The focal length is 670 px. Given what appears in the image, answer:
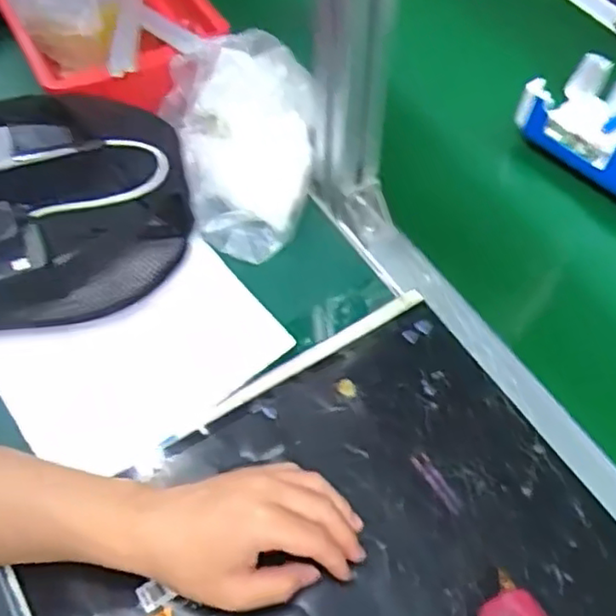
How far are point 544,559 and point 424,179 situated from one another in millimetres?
461

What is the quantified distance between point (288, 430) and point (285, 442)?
0.011m

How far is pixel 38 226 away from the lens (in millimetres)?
580

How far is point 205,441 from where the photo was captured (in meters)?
0.501

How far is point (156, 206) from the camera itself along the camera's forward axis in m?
0.589

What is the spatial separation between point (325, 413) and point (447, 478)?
0.102 meters

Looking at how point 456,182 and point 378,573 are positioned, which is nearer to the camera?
point 378,573

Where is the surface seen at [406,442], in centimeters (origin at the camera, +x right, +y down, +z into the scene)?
(7.3, 10.0, 49.3)

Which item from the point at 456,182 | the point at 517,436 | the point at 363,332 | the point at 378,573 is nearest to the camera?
the point at 378,573

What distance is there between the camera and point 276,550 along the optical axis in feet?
1.304

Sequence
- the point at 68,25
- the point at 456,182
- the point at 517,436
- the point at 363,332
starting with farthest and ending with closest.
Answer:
the point at 456,182 → the point at 68,25 → the point at 363,332 → the point at 517,436

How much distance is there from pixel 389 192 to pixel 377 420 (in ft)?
1.185

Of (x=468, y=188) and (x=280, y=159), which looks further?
(x=468, y=188)

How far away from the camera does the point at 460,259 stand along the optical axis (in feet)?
2.775

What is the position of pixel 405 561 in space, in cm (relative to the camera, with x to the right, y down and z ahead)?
(6.6, 17.2, 45.0)

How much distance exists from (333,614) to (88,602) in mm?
160

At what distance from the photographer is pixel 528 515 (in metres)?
0.461

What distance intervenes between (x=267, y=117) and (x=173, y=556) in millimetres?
390

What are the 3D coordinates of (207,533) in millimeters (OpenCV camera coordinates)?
(-58, 129, 390)

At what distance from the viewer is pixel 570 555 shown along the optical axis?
44.4 cm

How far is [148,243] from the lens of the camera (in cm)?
59.5

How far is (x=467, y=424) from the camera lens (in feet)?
1.644

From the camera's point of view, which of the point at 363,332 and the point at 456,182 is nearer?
the point at 363,332
